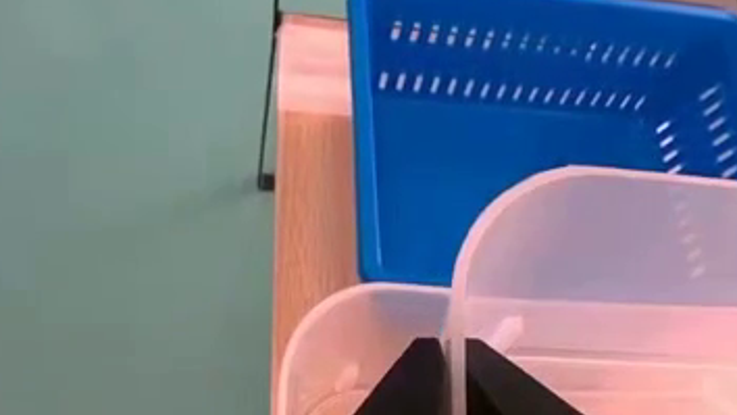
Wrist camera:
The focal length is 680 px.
Operator: How far into the scene is the surface at (82, 313), counting from the camera?
(a) 11.1 cm (b) 37.6 cm (c) 20.4 cm (d) 6.0 cm
Robot: (b) 37.6 cm
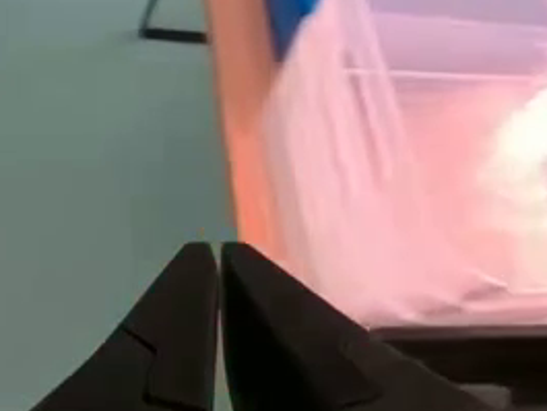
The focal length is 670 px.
Operator: How far into the scene is the surface at (60, 366), counting from the camera?
(a) 84.5 cm (b) 172.3 cm (c) 41.4 cm (d) 351.7 cm
Robot: (c) 41.4 cm
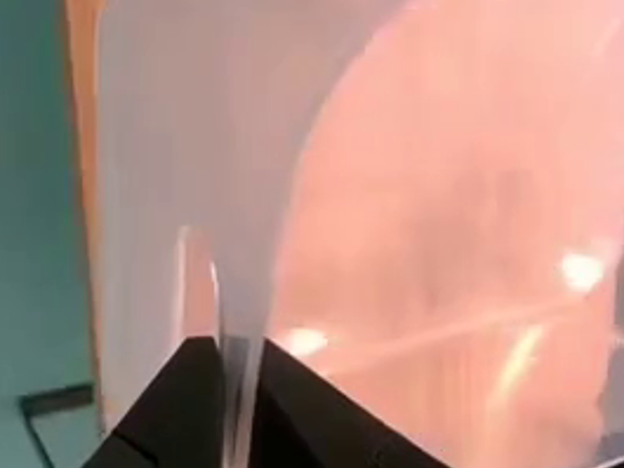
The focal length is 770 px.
Operator: How far into the scene is the surface at (78, 436), counting from the camera?
(a) 113.8 cm (b) 64.4 cm (c) 20.6 cm (d) 36.4 cm
Robot: (d) 36.4 cm
